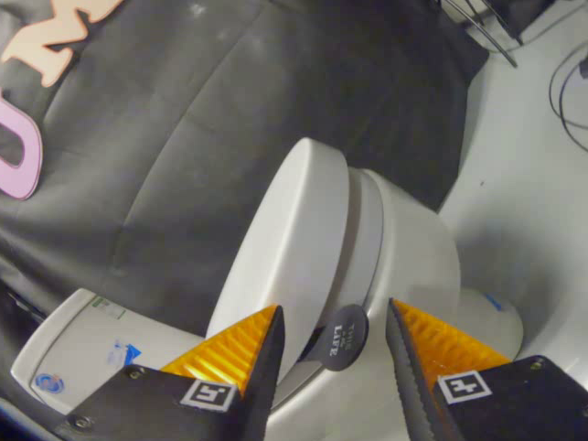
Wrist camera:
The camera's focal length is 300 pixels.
Input: Can you tell me which is farther away, the spot at x=469, y=181 or the spot at x=124, y=148?
Output: The spot at x=469, y=181.
Input: Seen from the camera, which is farther off, the spot at x=561, y=229 or the spot at x=163, y=198?
Output: The spot at x=163, y=198 sits farther back.
Input: Which is closer to the camera if you compare the spot at x=145, y=303 and the spot at x=371, y=39?
Output: The spot at x=371, y=39, it seems.
Input: Please tell me the depth of the spot at x=483, y=358 as seen from the camera.
Output: It's 82 mm away.
Input: What's the spatial distance between the spot at x=145, y=303 and the spot at x=124, y=148?
Output: Straight line: 493 mm.
